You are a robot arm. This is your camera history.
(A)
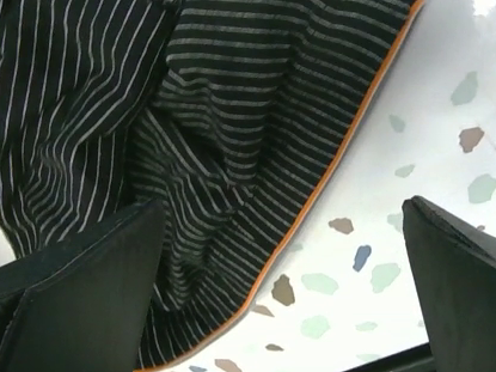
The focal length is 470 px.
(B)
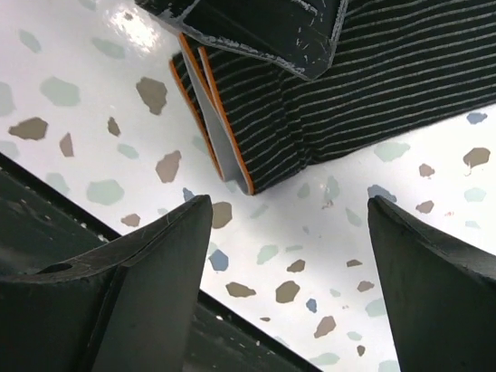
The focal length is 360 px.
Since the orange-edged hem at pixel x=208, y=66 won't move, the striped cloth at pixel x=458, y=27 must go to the left in the image to meet it.
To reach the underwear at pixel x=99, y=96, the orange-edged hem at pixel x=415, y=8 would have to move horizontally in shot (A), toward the left.
